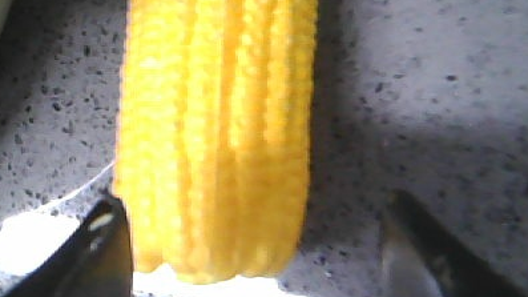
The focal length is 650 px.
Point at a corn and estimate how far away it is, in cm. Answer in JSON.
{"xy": [217, 83], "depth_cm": 14.4}
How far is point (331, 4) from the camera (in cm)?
18.7
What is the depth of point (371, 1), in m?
0.185
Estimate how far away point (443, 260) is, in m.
0.087
